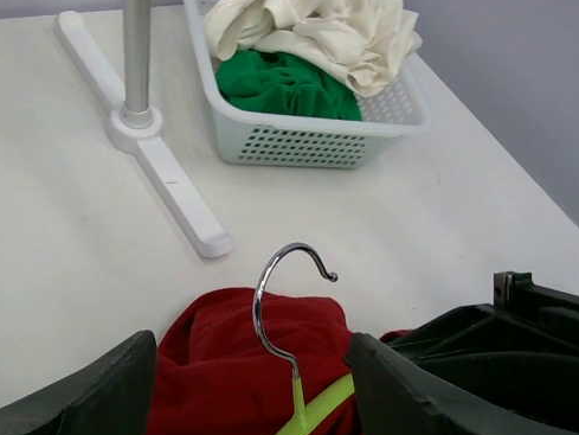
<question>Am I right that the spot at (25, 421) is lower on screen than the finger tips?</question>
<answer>Yes.</answer>
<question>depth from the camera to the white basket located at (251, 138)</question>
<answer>Estimated at 48.1 centimetres.</answer>
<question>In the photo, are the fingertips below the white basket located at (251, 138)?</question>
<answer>Yes.</answer>
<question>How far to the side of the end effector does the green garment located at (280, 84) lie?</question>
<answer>Probably 1.7 centimetres to the right.</answer>
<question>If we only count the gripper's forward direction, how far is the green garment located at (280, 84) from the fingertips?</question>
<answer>Around 37.1 centimetres forward.</answer>
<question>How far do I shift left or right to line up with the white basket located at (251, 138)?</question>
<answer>That's 1.1 centimetres to the left.</answer>
